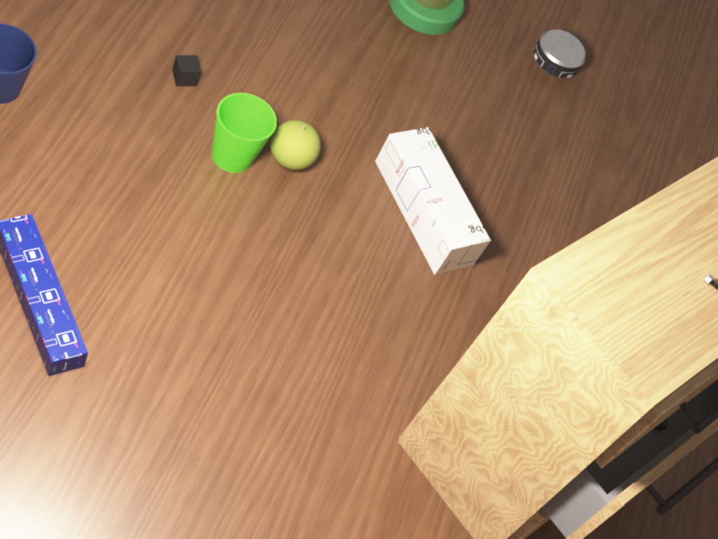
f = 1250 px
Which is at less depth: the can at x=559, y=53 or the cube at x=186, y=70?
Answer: Comparing the can at x=559, y=53 with the cube at x=186, y=70, the nearer to the camera is the cube.
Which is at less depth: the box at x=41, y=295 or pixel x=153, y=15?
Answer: Comparing the box at x=41, y=295 with pixel x=153, y=15, the nearer to the camera is the box at x=41, y=295.
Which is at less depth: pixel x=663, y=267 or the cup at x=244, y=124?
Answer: Comparing pixel x=663, y=267 with the cup at x=244, y=124, the nearer to the camera is pixel x=663, y=267.
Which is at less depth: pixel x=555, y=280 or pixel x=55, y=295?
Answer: Comparing pixel x=555, y=280 with pixel x=55, y=295, the nearer to the camera is pixel x=555, y=280.
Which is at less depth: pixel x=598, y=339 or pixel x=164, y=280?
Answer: Comparing pixel x=598, y=339 with pixel x=164, y=280, the nearer to the camera is pixel x=598, y=339.
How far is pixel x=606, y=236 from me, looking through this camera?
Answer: Relative to the camera, pixel x=606, y=236 sits at a depth of 136cm.
